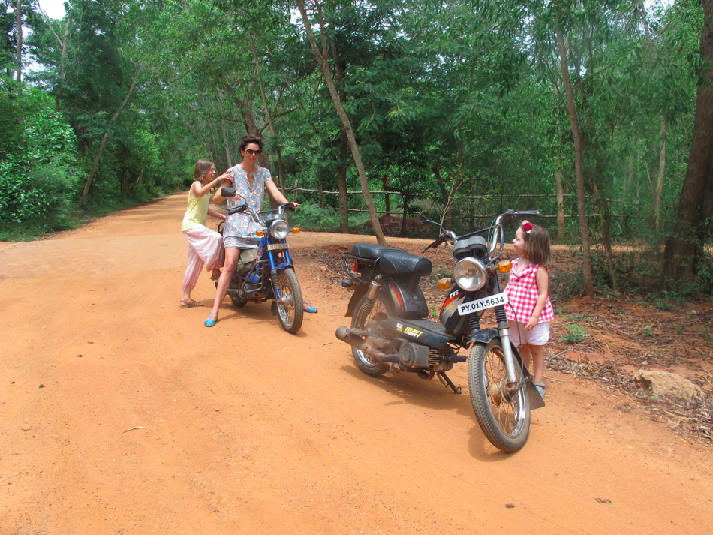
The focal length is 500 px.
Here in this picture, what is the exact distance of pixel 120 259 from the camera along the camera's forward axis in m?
8.77

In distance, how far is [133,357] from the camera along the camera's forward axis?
14.7 feet

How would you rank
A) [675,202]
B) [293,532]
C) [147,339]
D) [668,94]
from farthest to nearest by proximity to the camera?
1. [675,202]
2. [668,94]
3. [147,339]
4. [293,532]

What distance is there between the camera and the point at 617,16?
21.3 feet

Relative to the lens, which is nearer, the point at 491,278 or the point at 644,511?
the point at 644,511

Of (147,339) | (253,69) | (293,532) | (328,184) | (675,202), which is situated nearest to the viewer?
(293,532)

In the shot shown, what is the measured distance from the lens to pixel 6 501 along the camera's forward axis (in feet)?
8.39

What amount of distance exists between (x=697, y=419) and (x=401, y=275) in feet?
8.21

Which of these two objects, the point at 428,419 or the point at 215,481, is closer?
the point at 215,481

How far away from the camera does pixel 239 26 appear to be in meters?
13.4

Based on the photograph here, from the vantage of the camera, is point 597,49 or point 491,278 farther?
point 597,49

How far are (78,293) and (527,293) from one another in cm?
569

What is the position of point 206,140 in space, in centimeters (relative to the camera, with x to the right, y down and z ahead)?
(-975, -826, 3228)

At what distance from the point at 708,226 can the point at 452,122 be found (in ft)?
20.6

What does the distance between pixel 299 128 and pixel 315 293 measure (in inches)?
349

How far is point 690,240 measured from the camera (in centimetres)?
677

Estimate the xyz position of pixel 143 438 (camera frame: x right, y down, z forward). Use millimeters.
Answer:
(-1369, 1101, 3191)

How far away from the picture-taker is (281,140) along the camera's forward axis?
1484cm

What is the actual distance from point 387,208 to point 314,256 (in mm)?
9176

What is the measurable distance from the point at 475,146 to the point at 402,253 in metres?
10.8

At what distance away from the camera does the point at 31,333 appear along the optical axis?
500 centimetres

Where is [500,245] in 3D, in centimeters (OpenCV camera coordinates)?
(100, -15, 342)

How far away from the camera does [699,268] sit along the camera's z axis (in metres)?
6.79
